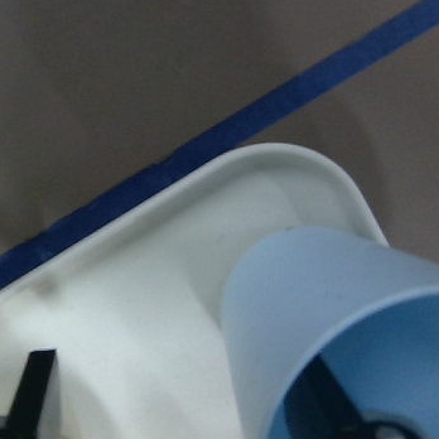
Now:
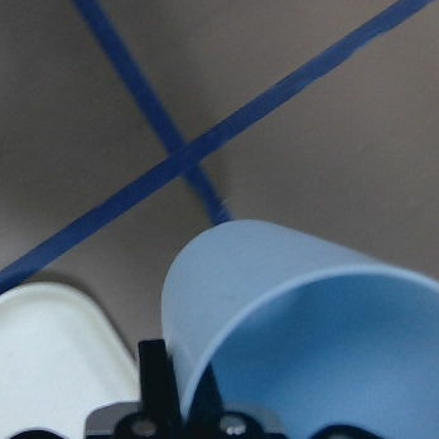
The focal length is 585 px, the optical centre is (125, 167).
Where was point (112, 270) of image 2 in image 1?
[363, 136]
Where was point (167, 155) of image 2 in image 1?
out of view
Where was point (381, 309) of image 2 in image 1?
out of view
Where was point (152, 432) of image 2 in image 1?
on the gripper
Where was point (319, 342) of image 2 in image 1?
out of view
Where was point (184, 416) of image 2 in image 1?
on the gripper
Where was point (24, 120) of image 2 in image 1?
out of view
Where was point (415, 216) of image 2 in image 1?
out of view
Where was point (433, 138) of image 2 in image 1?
out of view
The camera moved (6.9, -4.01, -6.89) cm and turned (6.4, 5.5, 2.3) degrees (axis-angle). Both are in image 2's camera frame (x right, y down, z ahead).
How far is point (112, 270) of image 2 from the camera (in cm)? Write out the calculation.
Match in image 1: (363, 136)
Lens distortion: small
Corrected for the turn = (363, 136) rotated by (-6.4, -5.5, -2.3) degrees = (300, 193)
Parallax in x = 300 − 112 = 188 px
Pixels from centre = 300 − 125 = 175 px
Depth = (focal length × move right − pixels from centre × move ahead) ÷ parallax = (585 × 6.9 − 175 × (-6.89)) ÷ 188 = (4036.5 − (-1205.75)) ÷ 188 = 5242.25 ÷ 188 = 27.9 cm
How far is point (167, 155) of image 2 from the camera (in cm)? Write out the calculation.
Match in image 1: out of view, so can't triangulate
Depth by eye ≈ 28.1 cm
